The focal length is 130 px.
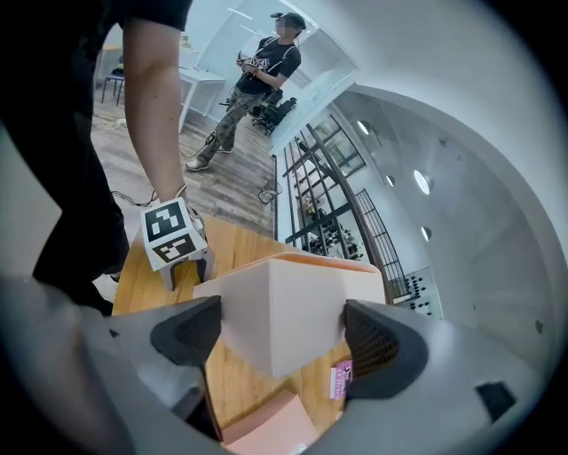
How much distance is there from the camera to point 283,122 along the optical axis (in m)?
2.584

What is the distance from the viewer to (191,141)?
1.430 meters

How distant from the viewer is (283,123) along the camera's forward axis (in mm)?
2533

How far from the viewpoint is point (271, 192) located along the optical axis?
169.4cm

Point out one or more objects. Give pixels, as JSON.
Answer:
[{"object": "box", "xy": [284, 312]}, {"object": "person", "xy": [256, 67]}]

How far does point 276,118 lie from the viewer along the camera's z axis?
2800 millimetres

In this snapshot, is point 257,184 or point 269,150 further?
point 269,150

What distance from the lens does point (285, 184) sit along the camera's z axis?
7.018 feet

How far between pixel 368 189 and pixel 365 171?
108.0 cm

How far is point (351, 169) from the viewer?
21.394ft

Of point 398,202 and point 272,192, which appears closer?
point 272,192

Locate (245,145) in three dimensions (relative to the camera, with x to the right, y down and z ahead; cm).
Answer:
(-69.5, -161.7, 215.8)

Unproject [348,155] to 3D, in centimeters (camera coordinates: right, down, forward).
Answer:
(330.7, -392.2, 585.7)

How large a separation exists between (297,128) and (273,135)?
0.886 m

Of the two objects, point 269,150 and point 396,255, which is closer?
point 269,150

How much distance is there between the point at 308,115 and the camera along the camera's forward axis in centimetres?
189.3

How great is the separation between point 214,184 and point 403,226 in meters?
7.220

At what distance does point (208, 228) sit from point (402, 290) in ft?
23.499
